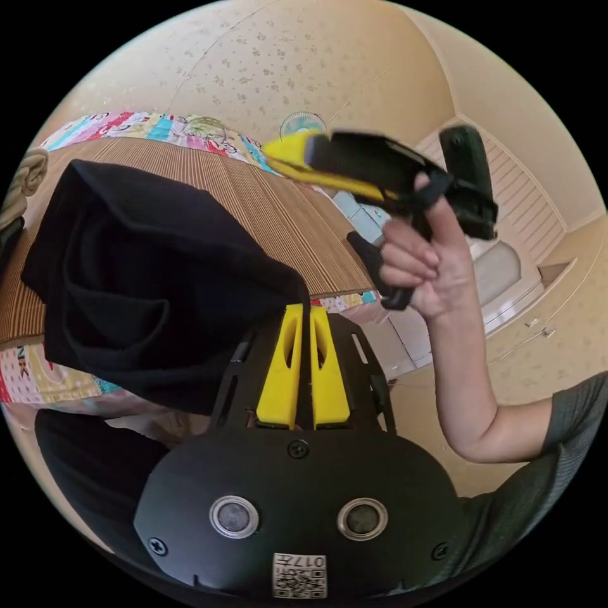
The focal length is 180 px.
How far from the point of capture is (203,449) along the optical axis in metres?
0.042

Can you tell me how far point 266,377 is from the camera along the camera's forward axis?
0.074m

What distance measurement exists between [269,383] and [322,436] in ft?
0.106

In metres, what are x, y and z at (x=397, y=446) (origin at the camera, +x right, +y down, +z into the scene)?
(0.030, 0.045, 0.044)

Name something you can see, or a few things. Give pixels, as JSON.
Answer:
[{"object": "black pants", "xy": [152, 278]}]

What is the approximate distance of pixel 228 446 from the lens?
44 mm

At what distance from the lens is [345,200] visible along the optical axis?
6.890ft

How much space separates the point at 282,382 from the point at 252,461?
0.116 ft

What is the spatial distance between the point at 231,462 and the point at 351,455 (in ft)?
0.123

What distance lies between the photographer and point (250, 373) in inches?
2.95

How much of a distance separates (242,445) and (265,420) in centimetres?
1.5

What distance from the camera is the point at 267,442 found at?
0.154 ft

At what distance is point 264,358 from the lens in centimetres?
8.2

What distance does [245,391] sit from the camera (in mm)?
68

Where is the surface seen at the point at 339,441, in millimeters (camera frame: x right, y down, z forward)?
(10, 42, 48)
